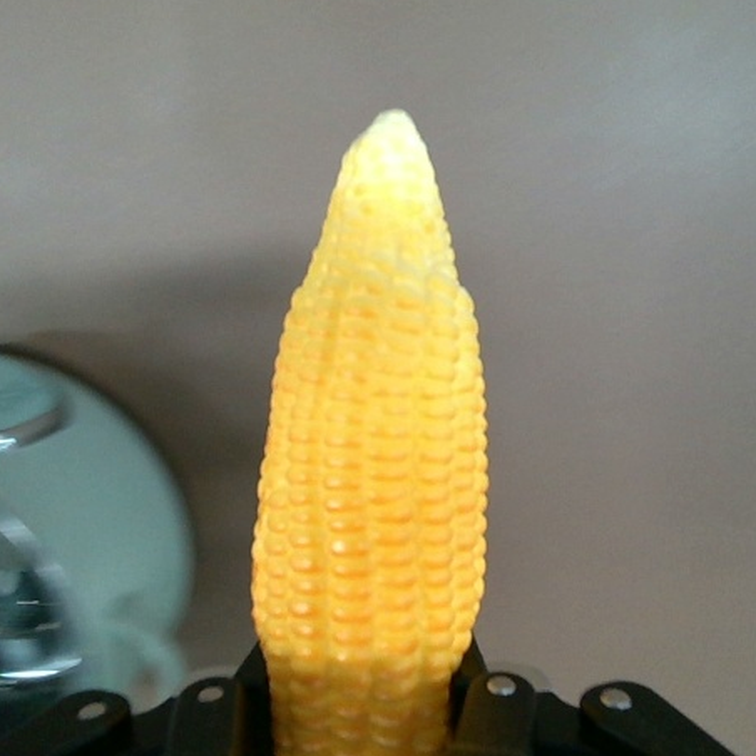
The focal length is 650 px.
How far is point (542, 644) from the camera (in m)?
0.440
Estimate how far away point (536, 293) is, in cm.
37.0
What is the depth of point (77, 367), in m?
0.404
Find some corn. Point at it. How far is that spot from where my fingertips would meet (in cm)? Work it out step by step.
Where the fingertips would meet: pixel (372, 631), depth ≈ 16.4 cm
Corn: pixel (368, 551), depth ≈ 11.5 cm
Forward = object depth - fingertip depth = 11.5 - 16.4 = -4.9 cm
Right of the fingertips ≈ 0.3 cm
Down from the fingertips ≈ -3.2 cm
Distance = √(forward² + right² + down²) = √((-4.9)² + 0.3² + (-3.2)²) = 5.9 cm
